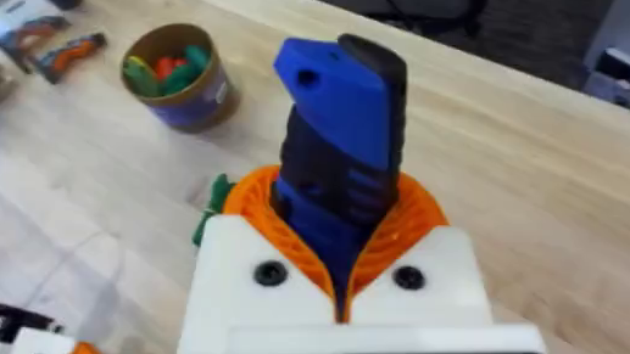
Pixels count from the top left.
1. Which has the lower depth value, the spot at 117,44 or the spot at 580,220?
[1] the spot at 117,44 [2] the spot at 580,220
2
2. If I'm looking through this camera, how far away is the spot at 559,27?
[1] 49 cm [2] 74 cm [3] 113 cm [4] 171 cm
4
3. What's the depth to the spot at 89,249?
[1] 11 cm [2] 62 cm [3] 35 cm [4] 20 cm
2
4. depth from camera for the spot at 572,228
[1] 28 cm [2] 52 cm [3] 16 cm
2
5. Determine the distance from the spot at 623,134 to the spot at 563,284.
[1] 23 cm [2] 13 cm [3] 42 cm
1
6. need distance the spot at 89,249 to the spot at 117,44
[1] 27 cm [2] 13 cm [3] 18 cm [4] 39 cm
4
7. what is distance of the spot at 563,284 to the camera
[1] 49 cm [2] 90 cm
1
